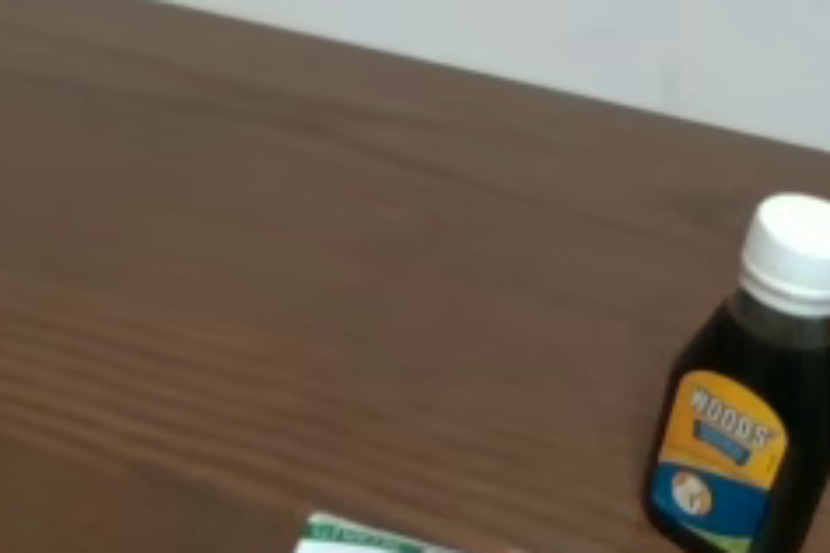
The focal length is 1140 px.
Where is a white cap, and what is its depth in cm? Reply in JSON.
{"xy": [796, 260], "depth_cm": 29.0}
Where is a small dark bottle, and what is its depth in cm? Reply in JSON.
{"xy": [751, 435], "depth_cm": 31.5}
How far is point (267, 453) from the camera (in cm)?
35.6
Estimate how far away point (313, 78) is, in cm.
59.6
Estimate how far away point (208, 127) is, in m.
0.533
